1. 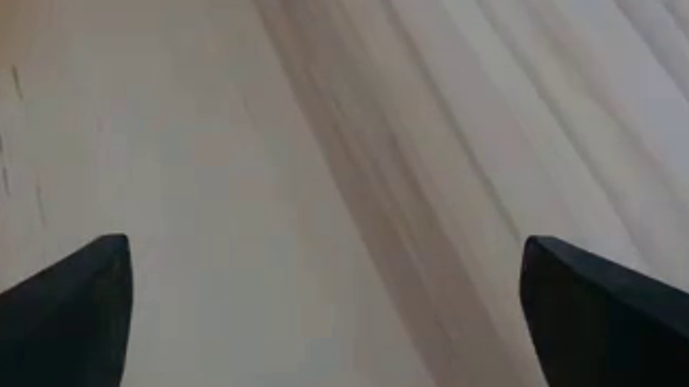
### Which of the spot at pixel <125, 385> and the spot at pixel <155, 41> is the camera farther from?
spot at pixel <155, 41>

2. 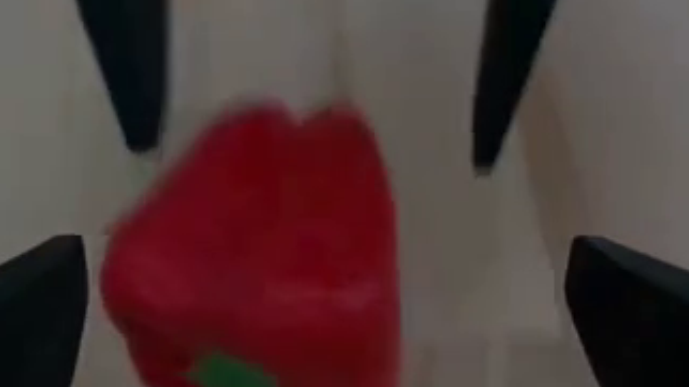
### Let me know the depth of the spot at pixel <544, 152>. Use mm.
207

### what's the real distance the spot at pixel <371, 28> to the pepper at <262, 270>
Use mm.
122

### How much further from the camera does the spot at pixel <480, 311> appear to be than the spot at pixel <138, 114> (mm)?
32

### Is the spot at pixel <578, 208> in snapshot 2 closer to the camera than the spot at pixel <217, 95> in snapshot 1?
Yep

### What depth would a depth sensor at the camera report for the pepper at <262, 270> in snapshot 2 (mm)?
132

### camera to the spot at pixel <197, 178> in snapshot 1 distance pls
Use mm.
228

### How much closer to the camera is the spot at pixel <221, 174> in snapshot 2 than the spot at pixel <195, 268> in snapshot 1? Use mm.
67

